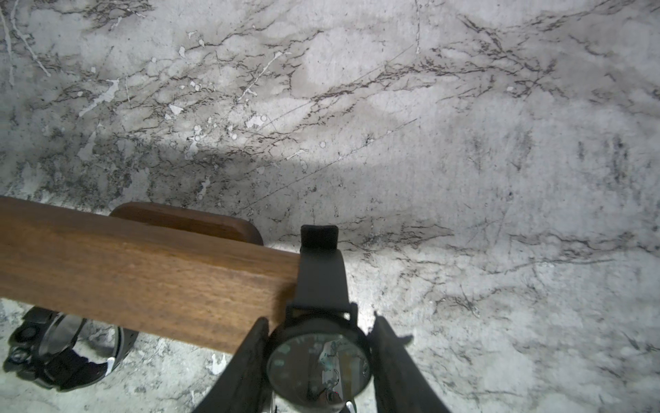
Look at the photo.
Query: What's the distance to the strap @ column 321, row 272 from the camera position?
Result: 3.9 in
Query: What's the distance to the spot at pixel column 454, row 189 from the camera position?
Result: 7.0 in
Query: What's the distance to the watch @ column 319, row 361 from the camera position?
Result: 3.2 in
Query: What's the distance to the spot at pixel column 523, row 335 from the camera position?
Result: 6.8 in
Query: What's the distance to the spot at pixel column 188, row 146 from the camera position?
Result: 7.9 in
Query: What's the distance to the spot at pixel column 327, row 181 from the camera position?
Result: 7.4 in
